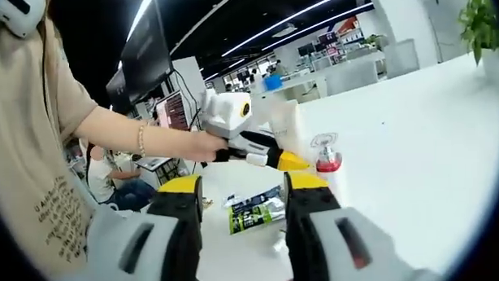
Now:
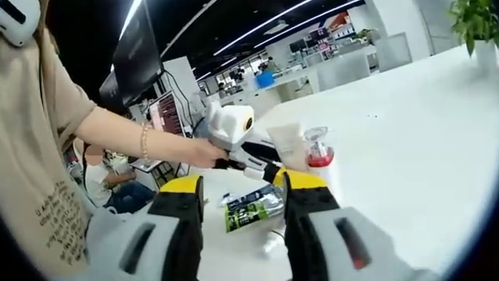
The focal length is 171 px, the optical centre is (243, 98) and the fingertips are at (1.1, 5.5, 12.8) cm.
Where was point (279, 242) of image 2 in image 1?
[282, 244]
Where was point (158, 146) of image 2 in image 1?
[156, 141]
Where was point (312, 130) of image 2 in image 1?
[322, 136]
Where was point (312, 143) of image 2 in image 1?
[321, 148]
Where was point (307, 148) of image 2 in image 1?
[316, 153]
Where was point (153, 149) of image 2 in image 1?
[150, 144]
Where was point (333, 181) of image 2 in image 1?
[340, 185]
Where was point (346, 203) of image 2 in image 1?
[349, 204]
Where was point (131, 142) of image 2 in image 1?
[131, 138]
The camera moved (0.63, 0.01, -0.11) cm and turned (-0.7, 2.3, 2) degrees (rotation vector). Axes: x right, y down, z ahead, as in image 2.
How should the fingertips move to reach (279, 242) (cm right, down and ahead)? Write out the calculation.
Match in image 1: (282, 244)
Lens distortion: too large to triangulate
Depth ≈ 21.6 cm
Right of the camera ≈ 6.4 cm
Down from the camera ≈ 25.1 cm
Offset = (right, down, depth) - fingertips = (6.4, 25.1, 21.6) - (1.1, 5.5, 12.8) = (5.3, 19.6, 8.8) cm
Between the fingers? no
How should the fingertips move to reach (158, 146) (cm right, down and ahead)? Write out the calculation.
Match in image 1: (156, 141)
Lens distortion: too large to triangulate
Depth ≈ 26.6 cm
Right of the camera ≈ -15.0 cm
Down from the camera ≈ 8.3 cm
Offset = (right, down, depth) - fingertips = (-15.0, 8.3, 26.6) - (1.1, 5.5, 12.8) = (-16.1, 2.8, 13.8) cm
Between the fingers? no
